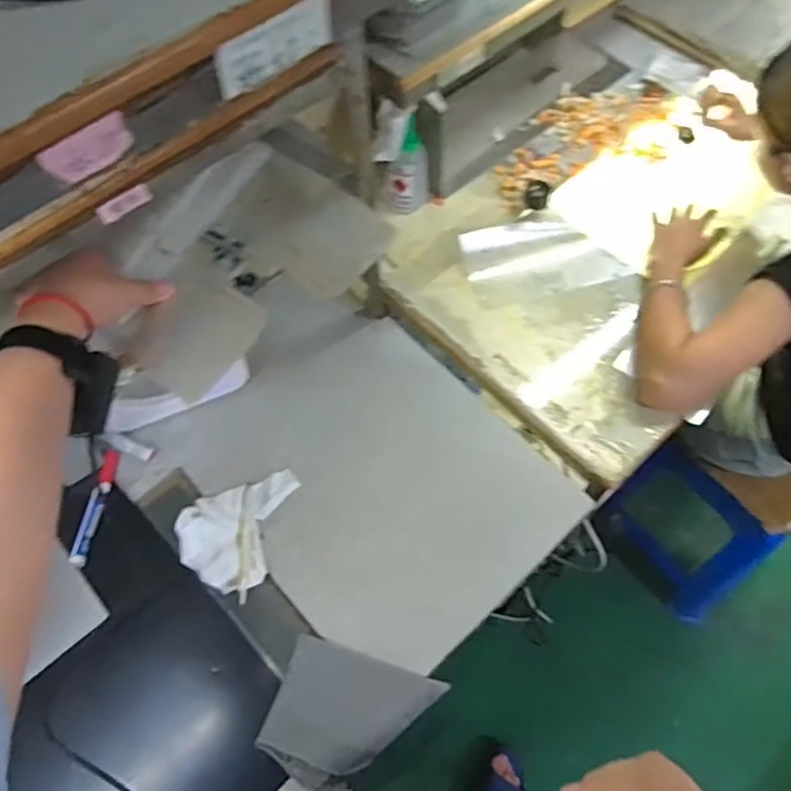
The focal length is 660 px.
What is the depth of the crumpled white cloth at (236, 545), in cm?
76.6
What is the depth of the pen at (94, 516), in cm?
77.1
